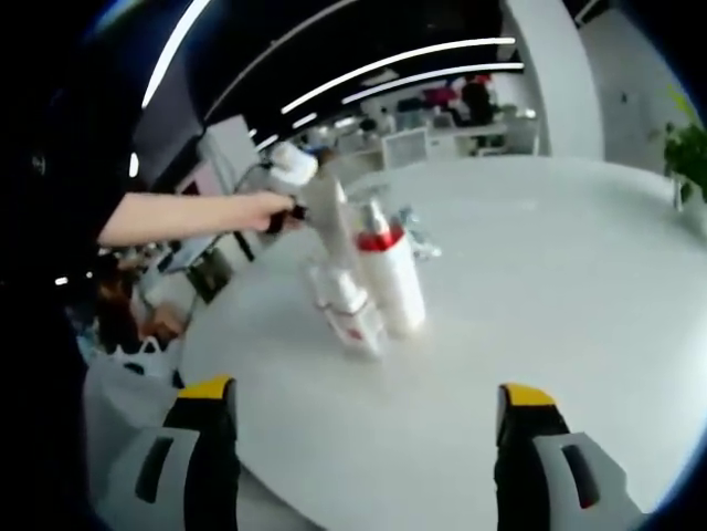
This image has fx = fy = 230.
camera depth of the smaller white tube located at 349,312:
20.8 centimeters
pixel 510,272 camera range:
28.0 centimeters
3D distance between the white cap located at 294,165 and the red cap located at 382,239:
20.8 centimeters
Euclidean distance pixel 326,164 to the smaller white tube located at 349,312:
273.6 centimeters
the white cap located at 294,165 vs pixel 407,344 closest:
pixel 407,344
